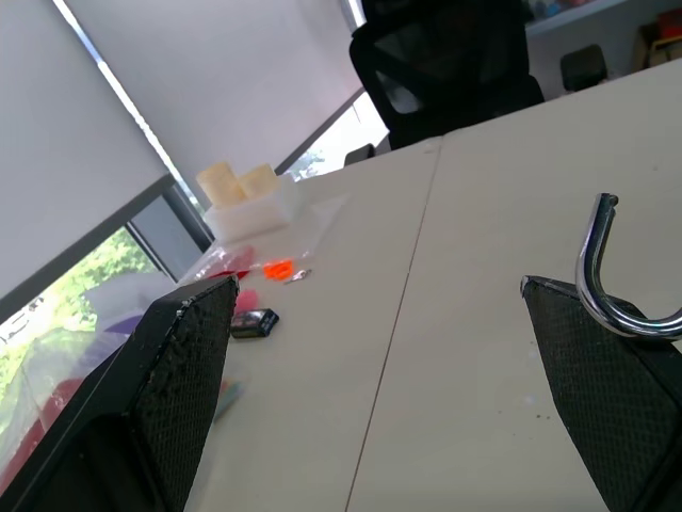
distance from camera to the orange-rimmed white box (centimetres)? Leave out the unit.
no orange-rimmed white box in this image

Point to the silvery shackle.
(589, 271)

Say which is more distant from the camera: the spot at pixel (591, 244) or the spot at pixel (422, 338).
spot at pixel (422, 338)

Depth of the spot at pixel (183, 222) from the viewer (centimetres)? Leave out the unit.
89.8

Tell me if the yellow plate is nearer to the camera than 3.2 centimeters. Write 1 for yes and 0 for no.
not visible

